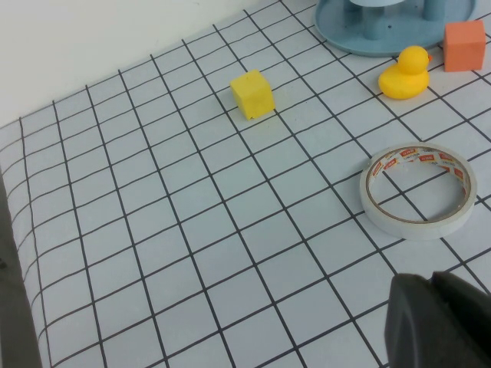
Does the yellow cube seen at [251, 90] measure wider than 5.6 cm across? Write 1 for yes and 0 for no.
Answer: 0
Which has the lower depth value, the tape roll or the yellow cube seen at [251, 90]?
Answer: The tape roll.
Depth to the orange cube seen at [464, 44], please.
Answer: About 46.3 cm.
